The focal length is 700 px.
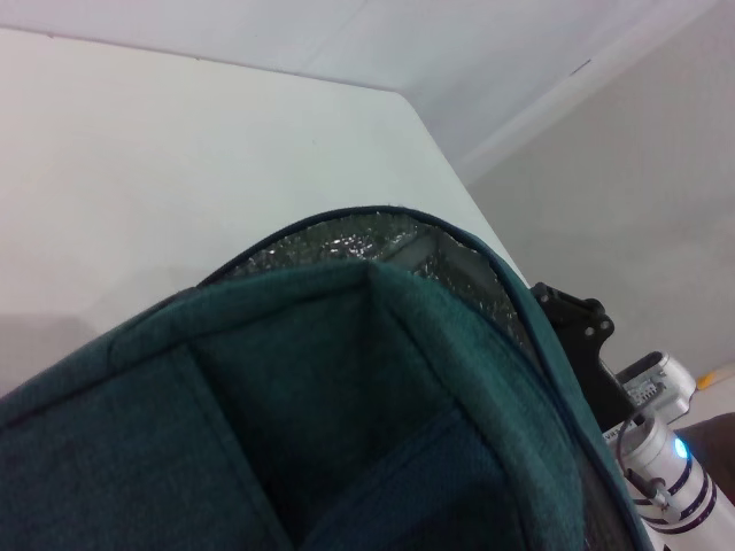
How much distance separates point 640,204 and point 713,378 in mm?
464

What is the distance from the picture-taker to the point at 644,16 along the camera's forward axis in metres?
1.141

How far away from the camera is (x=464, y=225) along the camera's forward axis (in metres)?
0.797

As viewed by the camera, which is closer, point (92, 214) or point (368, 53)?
point (92, 214)

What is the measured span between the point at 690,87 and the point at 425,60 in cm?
89.3

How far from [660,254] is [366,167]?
1.099m

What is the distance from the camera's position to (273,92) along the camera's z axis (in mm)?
617

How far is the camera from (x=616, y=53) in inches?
50.12

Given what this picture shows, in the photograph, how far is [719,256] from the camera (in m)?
1.516

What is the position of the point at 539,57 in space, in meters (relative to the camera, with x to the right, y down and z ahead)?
(0.260, -0.322, 1.024)

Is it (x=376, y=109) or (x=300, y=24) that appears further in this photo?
(x=376, y=109)

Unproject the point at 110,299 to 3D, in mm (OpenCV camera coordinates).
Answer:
(-128, 10, 362)

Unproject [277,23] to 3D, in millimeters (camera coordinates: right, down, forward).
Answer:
(-66, -203, 559)

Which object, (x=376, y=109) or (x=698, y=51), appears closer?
(x=376, y=109)

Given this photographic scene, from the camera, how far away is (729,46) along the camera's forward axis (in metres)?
1.398

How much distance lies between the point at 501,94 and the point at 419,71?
0.322 m

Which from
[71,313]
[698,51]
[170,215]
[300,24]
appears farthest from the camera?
[698,51]

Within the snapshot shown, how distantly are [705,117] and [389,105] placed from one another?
0.930 metres

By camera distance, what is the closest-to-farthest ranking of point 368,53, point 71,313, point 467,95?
point 71,313
point 368,53
point 467,95

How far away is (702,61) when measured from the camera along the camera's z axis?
4.673ft

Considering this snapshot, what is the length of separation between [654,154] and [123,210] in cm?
135.9

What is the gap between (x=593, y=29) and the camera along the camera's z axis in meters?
1.040

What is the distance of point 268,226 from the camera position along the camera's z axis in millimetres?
504
